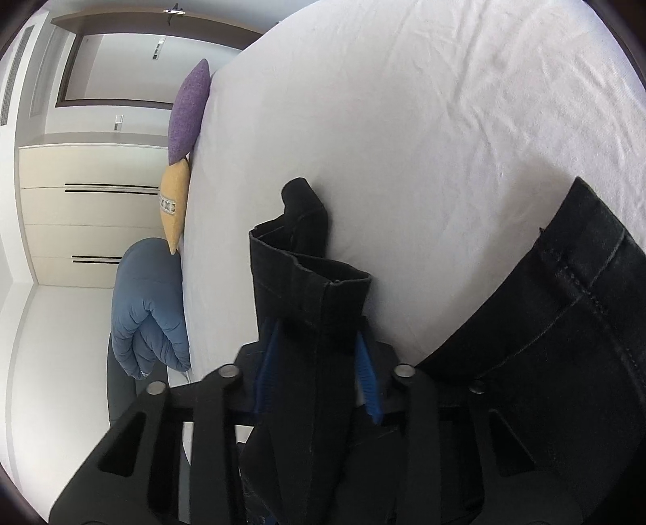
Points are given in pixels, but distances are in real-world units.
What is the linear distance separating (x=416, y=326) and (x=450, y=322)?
0.023 metres

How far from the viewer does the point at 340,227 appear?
0.616 feet

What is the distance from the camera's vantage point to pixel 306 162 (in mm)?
223

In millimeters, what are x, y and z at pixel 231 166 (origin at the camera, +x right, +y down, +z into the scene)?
(-163, -185, 419)

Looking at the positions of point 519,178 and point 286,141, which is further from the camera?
point 286,141

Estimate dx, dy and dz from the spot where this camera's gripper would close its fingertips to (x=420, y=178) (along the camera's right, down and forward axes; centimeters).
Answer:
(5.8, -8.8, 0.1)

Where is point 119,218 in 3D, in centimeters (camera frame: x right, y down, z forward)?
(-211.1, -50.2, 195.9)

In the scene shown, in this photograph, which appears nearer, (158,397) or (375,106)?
(158,397)

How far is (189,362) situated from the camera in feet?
3.522

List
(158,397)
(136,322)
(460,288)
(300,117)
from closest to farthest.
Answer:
(158,397) < (460,288) < (300,117) < (136,322)

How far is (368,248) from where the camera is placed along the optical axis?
16.6 cm

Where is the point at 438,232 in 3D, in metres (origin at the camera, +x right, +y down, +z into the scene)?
(0.065, -0.018, 0.123)

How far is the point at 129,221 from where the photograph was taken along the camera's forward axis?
205.8 cm

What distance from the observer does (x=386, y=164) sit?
149 mm

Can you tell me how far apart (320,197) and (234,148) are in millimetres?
315

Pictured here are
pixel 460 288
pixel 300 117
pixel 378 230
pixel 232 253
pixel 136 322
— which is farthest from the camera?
pixel 136 322

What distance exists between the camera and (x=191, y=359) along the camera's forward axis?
1031 millimetres

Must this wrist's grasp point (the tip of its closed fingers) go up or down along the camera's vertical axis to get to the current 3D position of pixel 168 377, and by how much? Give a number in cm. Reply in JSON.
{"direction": "down", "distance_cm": 89.1}

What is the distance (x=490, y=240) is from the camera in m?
0.100

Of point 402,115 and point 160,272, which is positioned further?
point 160,272

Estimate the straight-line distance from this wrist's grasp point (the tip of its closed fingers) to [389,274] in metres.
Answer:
0.058

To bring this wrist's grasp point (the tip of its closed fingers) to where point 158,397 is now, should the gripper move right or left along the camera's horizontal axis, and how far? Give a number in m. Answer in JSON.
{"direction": "left", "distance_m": 0.055}

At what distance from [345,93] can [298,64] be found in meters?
0.136

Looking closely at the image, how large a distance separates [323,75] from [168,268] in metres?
1.301

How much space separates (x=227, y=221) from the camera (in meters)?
0.421

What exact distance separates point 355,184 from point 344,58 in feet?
0.454

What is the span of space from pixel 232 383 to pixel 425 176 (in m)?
0.139
